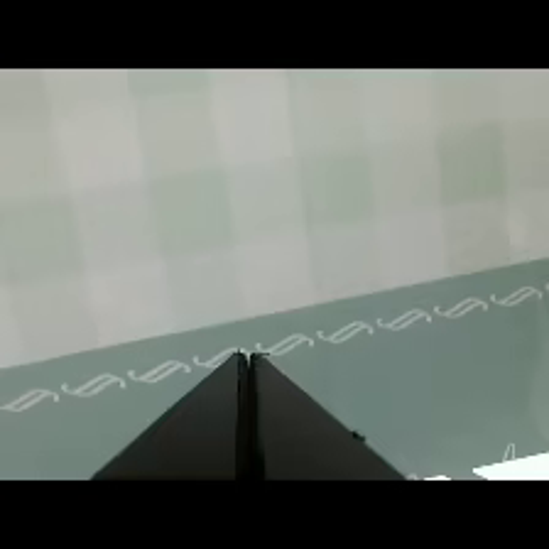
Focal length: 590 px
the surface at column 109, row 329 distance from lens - 30.4 centimetres
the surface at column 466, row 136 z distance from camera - 31.7 centimetres
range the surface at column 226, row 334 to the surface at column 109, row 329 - 6.1 centimetres
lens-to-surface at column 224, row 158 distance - 29.7 centimetres
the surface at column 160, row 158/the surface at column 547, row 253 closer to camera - The surface at column 160, row 158
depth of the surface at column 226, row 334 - 31.5 centimetres
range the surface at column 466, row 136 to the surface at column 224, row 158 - 13.2 centimetres
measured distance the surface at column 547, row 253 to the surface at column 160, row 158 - 22.4 centimetres
